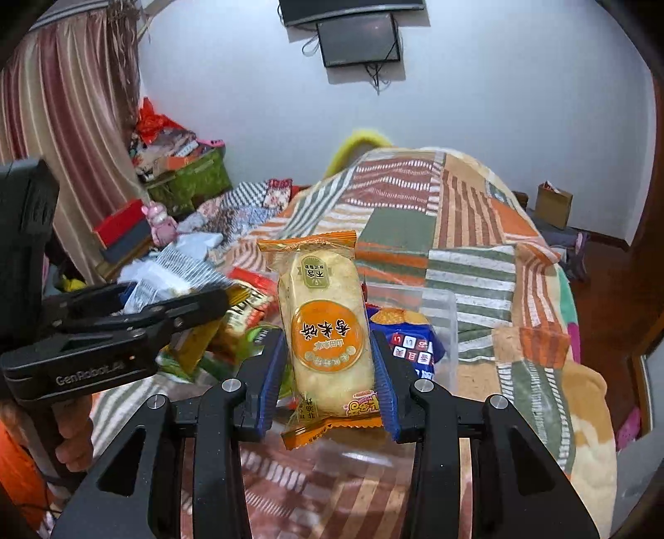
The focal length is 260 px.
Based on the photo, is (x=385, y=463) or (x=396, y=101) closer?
(x=385, y=463)

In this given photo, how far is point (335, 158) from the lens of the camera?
4.623 feet

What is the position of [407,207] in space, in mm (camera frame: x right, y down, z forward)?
(142, -118, 419)

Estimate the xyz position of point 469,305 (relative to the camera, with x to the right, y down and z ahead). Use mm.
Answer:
(167, 35, 263)

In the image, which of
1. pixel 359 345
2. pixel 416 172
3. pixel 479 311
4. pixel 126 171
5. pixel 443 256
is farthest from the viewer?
pixel 126 171

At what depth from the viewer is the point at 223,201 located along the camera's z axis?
1020mm

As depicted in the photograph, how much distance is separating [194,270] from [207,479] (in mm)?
125

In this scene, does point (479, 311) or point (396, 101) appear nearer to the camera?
point (479, 311)

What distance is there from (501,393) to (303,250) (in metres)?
0.212

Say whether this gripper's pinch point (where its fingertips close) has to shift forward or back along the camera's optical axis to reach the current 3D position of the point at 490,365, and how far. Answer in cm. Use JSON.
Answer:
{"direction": "forward", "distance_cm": 7.7}

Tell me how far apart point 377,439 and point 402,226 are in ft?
1.007

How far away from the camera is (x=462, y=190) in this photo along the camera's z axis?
0.451m

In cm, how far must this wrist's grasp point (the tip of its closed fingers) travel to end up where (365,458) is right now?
11.3

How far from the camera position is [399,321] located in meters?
0.171

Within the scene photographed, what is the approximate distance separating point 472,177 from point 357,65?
101.1 cm

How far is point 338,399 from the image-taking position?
9.1cm

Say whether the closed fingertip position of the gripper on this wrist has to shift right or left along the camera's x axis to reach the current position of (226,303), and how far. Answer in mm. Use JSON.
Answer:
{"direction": "left", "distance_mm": 60}

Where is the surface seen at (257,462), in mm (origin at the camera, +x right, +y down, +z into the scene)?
(-56, 156, 166)

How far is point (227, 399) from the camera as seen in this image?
0.067 meters

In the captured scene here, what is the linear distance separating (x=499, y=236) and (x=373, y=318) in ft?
1.024

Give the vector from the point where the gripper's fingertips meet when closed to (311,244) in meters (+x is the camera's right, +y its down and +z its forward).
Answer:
(-0.008, -0.052, 0.001)

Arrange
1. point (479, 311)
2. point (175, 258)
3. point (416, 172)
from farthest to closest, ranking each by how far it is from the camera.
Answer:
point (416, 172) > point (479, 311) > point (175, 258)

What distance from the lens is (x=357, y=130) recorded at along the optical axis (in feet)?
4.163

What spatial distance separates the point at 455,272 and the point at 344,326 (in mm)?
231

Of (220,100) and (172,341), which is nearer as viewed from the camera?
(172,341)

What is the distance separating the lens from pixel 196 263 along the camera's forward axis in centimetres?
14.5

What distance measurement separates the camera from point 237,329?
19.5 cm
